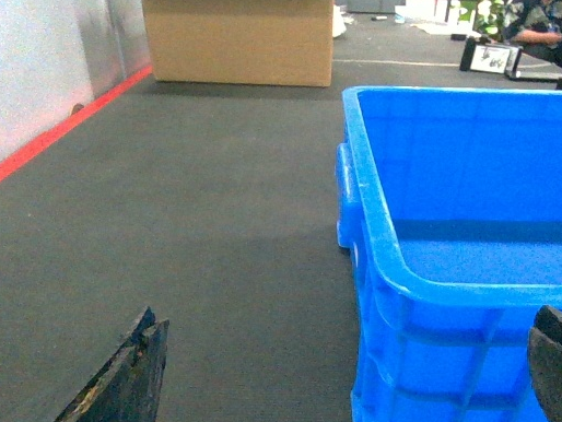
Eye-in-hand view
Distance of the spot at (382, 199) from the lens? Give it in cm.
26.2 cm.
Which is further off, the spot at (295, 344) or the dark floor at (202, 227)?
The dark floor at (202, 227).
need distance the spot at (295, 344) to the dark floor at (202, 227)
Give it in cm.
22.7 cm.
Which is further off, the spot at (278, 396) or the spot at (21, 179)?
The spot at (21, 179).
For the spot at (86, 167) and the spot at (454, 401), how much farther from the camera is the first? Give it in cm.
49.9 cm.
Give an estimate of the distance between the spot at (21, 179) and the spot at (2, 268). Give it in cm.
23.8 cm.
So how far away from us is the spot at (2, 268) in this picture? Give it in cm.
49.1 cm.
